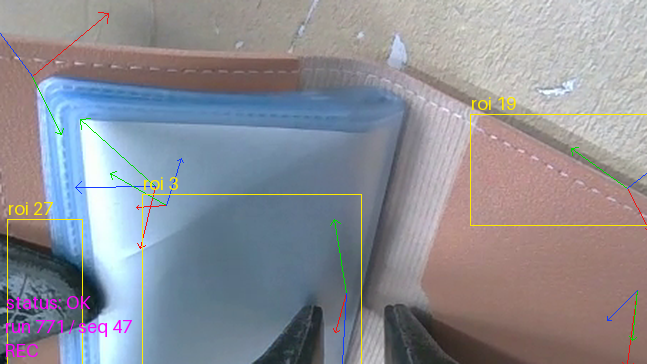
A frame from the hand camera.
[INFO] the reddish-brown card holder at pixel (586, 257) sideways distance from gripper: right by 43 mm
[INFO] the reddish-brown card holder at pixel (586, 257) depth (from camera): 112 mm
